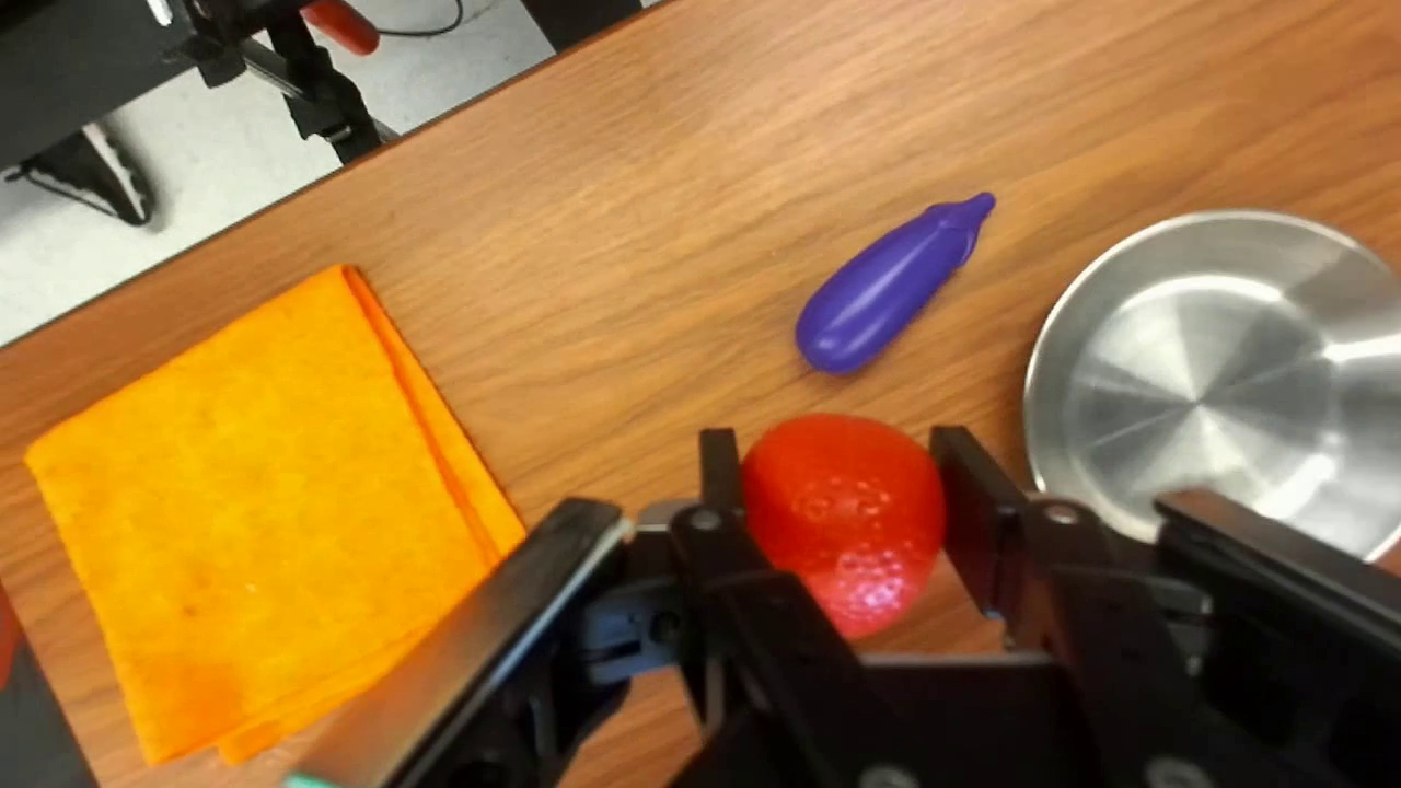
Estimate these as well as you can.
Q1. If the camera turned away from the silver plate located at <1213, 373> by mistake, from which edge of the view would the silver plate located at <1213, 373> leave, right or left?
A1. right

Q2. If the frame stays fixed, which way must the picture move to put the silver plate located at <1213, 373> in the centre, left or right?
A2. left

